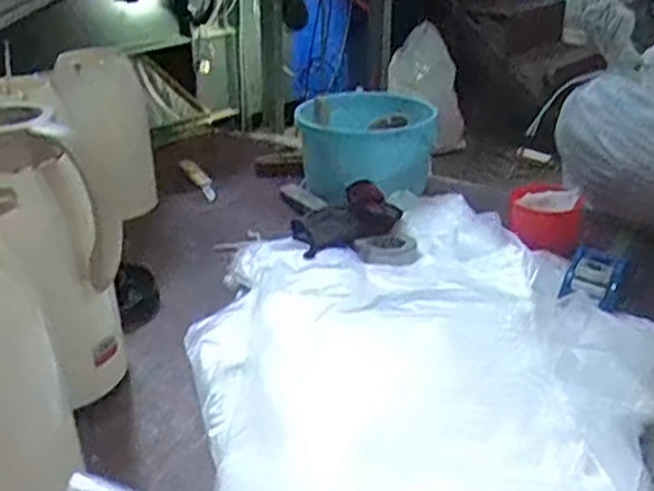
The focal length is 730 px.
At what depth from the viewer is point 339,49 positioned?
2791mm

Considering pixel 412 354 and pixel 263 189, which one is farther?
pixel 263 189

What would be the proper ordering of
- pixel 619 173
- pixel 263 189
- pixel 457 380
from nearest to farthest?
pixel 457 380 → pixel 619 173 → pixel 263 189

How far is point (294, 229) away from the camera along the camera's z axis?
1002mm

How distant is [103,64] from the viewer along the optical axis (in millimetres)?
1051

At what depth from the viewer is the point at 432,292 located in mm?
808

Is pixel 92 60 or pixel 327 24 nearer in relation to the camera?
pixel 92 60

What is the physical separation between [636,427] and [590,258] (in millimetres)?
249

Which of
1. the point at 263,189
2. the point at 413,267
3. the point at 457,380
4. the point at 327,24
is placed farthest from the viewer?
the point at 327,24

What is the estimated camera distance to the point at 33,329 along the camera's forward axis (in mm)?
519

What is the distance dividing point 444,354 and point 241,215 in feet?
1.57

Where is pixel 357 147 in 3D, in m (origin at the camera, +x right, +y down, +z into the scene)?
(0.046, -0.147, 1.098)

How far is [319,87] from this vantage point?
2.91 meters

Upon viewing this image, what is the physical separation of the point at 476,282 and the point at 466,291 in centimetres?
2.0

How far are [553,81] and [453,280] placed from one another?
2.17 metres

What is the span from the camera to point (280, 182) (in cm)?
121.2

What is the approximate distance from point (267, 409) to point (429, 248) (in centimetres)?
35.2

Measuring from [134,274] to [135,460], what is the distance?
30.0 centimetres

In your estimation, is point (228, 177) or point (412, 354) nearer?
point (412, 354)

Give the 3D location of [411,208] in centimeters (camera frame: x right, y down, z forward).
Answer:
(12.2, -5.3, 105.4)

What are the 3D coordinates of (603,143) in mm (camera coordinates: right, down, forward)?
(394, -145, 1036)

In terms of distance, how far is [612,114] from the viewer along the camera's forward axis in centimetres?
102.1

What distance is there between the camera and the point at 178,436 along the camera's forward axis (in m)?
0.67
